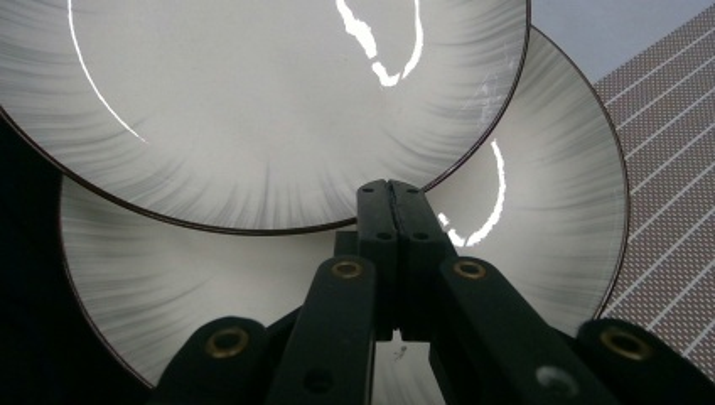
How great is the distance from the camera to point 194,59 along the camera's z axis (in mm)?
174

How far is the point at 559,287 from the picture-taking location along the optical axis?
0.363 ft

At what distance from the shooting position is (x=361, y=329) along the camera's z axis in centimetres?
5.6

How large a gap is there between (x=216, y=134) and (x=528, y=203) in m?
0.136

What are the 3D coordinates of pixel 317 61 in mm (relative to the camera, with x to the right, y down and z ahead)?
(-20, -70, 183)

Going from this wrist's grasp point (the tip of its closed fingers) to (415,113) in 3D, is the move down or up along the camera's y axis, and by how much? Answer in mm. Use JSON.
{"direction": "up", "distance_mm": 48}

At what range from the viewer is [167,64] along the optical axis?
0.171 meters

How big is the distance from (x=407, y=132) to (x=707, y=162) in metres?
0.137

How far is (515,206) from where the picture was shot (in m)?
0.140

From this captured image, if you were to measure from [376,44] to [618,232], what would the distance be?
137 millimetres

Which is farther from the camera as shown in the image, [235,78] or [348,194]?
[235,78]

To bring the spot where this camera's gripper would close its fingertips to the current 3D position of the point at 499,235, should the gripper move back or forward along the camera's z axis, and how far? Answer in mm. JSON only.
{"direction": "forward", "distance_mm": 27}

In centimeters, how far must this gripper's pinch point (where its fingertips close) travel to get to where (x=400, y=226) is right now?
2.8

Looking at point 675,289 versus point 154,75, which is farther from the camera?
point 154,75

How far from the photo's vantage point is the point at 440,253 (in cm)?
7.7

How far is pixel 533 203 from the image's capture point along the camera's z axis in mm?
135

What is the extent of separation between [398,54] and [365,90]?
0.026m

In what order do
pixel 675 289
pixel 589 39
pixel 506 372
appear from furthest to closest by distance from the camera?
pixel 589 39 > pixel 675 289 > pixel 506 372

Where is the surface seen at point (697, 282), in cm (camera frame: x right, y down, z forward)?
(13.2, 3.1, 14.1)

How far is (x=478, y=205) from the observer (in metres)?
0.145

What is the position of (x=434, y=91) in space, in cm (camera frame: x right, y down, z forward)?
(3.6, -5.2, 17.2)

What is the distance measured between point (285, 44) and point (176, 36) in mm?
51

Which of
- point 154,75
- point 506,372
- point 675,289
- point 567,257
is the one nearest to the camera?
point 506,372

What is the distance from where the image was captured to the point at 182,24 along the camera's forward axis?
17.2 centimetres

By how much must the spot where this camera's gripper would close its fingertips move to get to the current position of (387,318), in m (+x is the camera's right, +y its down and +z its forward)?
(-0.002, 0.019, -0.032)

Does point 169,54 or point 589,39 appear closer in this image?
point 169,54

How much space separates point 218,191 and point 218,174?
11 millimetres
